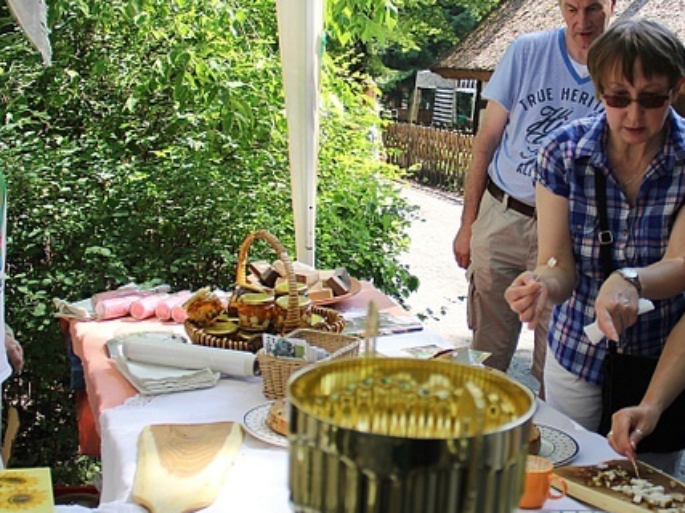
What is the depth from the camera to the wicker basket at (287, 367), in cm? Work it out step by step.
Opposite edges: (263, 395), (356, 337)
True span parallel to the image plane ~ 26.2 cm
Span in the image = sqrt((356 - 263)**2 + (395 - 337)**2) = 110 px
Focal length ~ 980 px
Depth = focal length * true span / span in the image = 980 * 26.2 / 110 = 233.4 cm
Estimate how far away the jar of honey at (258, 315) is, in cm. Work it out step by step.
Opposite edges: (260, 292), (260, 332)
True span parallel to the image plane ~ 11.4 cm
Span in the image = 332 - 292 = 40 px
Depth = focal length * true span / span in the image = 980 * 11.4 / 40 = 279.3 cm
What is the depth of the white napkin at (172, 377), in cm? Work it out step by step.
Opposite edges: (111, 363), (220, 379)
True span parallel to the image plane ~ 27.8 cm
Span in the image = sqrt((220 - 111)**2 + (379 - 363)**2) = 110 px
Depth = focal length * true span / span in the image = 980 * 27.8 / 110 = 247.7 cm
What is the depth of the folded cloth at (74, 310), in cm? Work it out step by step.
Opposite edges: (55, 310), (94, 311)
True span parallel to the image plane ~ 13.2 cm
Span in the image = sqrt((94 - 55)**2 + (311 - 310)**2) = 39 px
Depth = focal length * true span / span in the image = 980 * 13.2 / 39 = 331.7 cm
